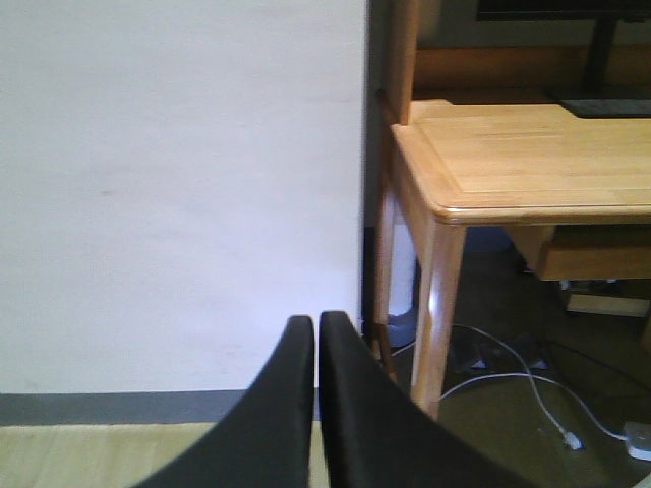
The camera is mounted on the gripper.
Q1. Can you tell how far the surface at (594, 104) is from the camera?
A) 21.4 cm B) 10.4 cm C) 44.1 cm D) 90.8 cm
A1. D) 90.8 cm

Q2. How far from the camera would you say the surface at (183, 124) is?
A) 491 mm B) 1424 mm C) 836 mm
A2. C) 836 mm

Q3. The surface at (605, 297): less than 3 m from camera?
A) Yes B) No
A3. A) Yes

